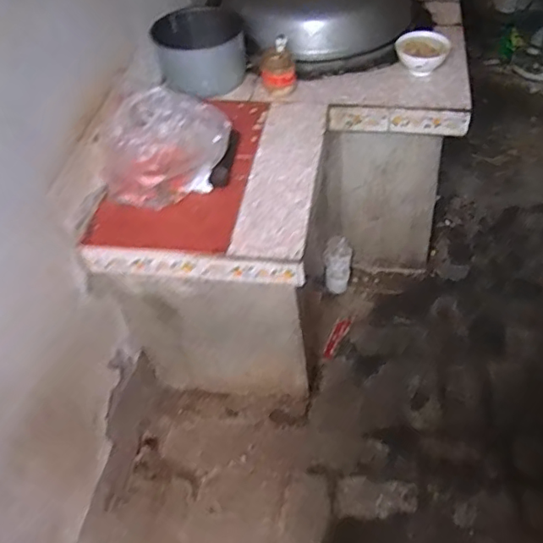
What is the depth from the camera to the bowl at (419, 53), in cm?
139.9
